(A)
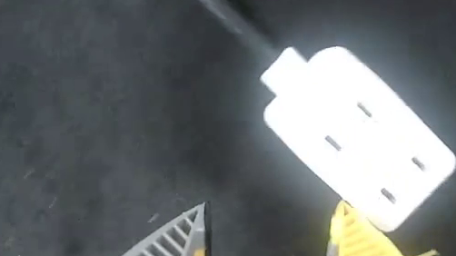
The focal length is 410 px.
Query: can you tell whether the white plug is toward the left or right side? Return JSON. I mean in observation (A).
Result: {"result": "right"}
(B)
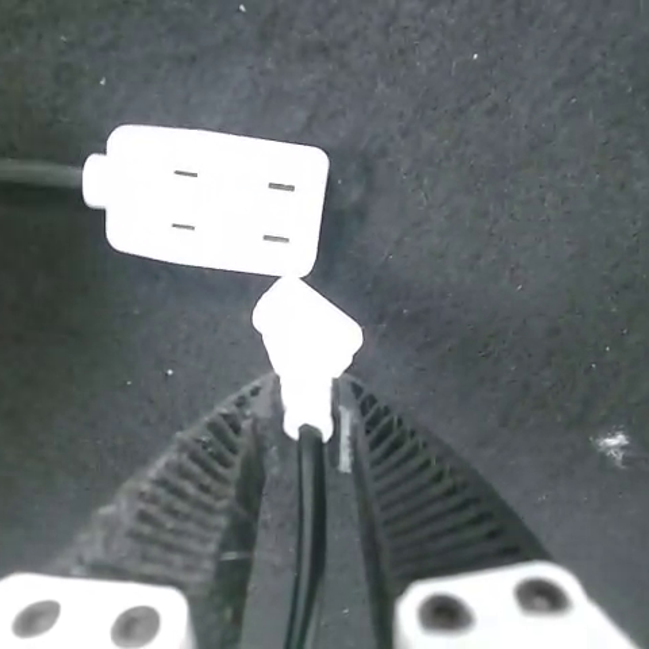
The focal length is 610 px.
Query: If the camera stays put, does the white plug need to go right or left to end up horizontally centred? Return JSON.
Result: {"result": "right"}
